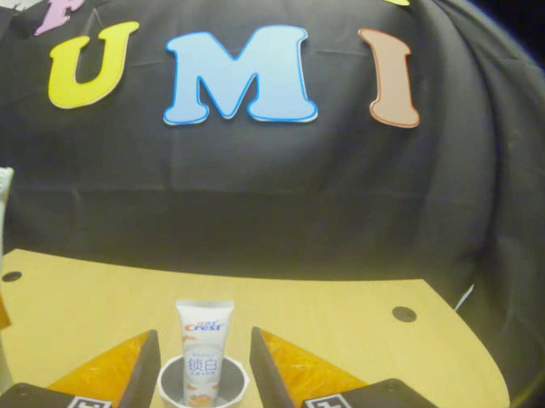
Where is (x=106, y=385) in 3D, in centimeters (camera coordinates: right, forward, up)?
(-6.0, 6.2, -8.1)

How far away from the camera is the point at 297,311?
0.429 meters

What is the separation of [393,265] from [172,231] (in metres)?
0.614

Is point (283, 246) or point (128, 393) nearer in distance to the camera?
point (128, 393)

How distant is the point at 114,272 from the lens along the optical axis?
1.535 ft

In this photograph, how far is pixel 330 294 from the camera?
0.496 m

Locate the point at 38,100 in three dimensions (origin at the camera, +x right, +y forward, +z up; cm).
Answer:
(-69.2, 51.3, 41.7)

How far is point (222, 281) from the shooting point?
507 mm

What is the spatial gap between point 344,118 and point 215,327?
57.8 cm

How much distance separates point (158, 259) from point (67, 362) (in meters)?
0.442

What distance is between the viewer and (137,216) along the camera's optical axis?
61.0 centimetres

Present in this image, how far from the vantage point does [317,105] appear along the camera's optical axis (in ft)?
1.908

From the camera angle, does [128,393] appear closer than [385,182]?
Yes

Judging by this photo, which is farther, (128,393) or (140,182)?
(140,182)

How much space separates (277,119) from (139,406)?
0.616 metres

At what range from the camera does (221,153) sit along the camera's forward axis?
23.49 inches

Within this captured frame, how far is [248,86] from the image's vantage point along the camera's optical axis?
0.581 m
